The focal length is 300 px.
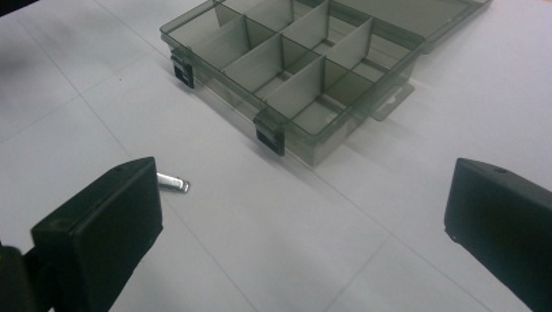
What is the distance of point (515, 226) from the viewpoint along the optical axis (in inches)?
2.76

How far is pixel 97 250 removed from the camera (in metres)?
0.062

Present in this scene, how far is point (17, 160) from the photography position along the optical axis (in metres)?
0.262

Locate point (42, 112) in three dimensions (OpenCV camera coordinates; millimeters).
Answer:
(-235, -44, 294)

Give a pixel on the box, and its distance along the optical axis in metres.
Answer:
(312, 67), 0.227 metres

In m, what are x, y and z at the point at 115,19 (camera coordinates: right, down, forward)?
(-0.207, -0.176, 0.376)

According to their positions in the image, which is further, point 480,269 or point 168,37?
point 168,37

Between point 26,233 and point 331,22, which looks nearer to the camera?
point 26,233

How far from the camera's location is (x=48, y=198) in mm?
236

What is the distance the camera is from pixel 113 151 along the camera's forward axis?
255 mm

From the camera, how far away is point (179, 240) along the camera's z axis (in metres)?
0.205

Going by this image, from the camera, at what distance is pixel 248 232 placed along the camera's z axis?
20.3cm

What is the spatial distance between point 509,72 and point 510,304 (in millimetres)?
192

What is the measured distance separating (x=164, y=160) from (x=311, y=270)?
0.478 ft

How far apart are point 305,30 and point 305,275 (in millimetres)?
209

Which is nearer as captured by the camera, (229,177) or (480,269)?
(480,269)

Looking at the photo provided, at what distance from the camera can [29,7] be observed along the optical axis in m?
0.418
